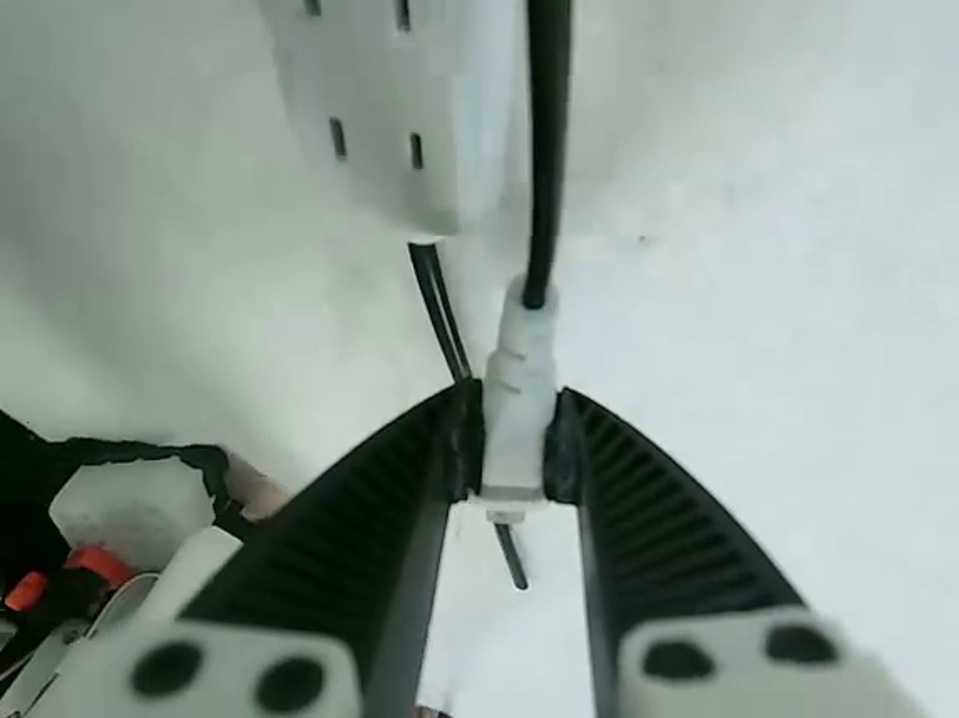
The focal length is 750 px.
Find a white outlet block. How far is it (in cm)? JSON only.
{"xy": [392, 10], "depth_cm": 9.3}
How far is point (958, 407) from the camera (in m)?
0.140
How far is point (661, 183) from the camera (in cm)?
12.4
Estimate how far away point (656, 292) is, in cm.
14.0
